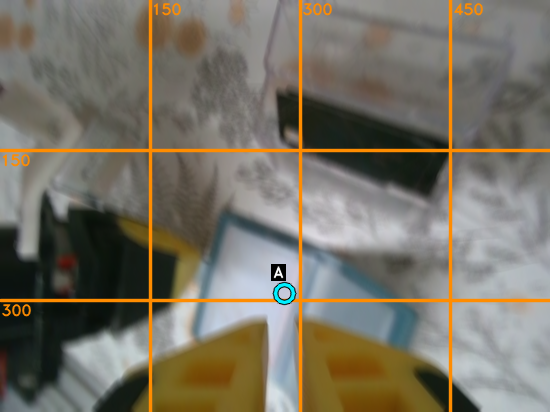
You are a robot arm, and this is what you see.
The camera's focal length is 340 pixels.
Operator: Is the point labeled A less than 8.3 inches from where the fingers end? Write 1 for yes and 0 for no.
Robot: 1
